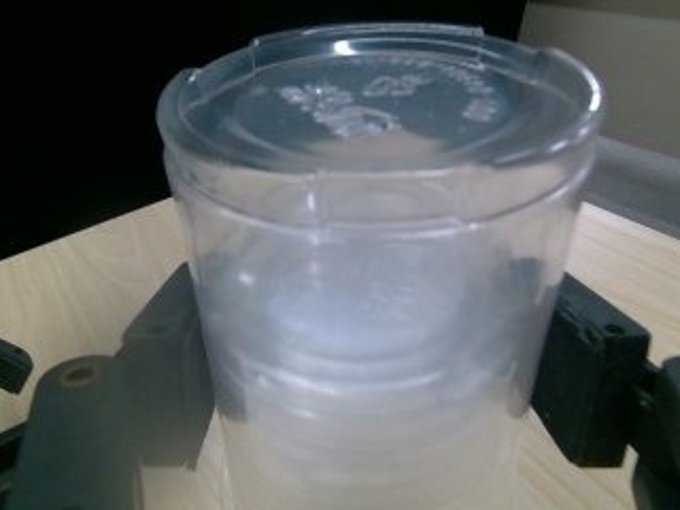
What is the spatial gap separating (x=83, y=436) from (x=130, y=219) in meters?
0.423

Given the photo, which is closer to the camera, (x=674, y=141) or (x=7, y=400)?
(x=7, y=400)

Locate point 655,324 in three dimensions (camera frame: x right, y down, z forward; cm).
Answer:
(20.2, 4.4, 30.2)

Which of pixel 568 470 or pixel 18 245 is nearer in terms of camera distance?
pixel 568 470

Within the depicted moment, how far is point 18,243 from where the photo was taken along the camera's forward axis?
2.638 ft

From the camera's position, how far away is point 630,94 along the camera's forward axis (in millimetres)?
1388

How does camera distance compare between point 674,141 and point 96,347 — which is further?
point 674,141

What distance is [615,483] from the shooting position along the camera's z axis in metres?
0.224

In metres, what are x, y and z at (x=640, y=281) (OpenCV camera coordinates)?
(0.214, 0.019, 0.335)

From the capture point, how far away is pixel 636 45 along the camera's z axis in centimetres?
131.9

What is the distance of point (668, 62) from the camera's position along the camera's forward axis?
1.280 metres

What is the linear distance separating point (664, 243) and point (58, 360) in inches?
17.84

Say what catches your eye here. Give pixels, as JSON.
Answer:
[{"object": "see-through lid", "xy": [379, 96]}, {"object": "ribbed wall", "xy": [375, 319]}]

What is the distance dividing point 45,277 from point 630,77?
1.570 m

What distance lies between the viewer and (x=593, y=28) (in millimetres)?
1379

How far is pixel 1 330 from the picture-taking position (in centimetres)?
32.5

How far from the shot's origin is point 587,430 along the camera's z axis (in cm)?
7.5
